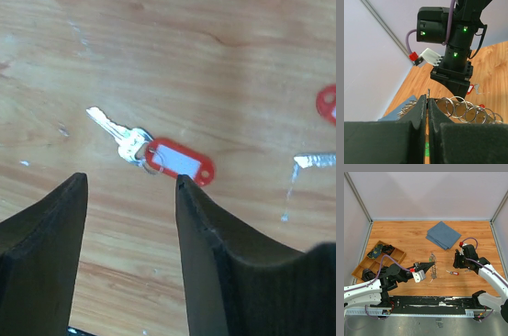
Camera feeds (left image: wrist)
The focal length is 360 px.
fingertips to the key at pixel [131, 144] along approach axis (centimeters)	7
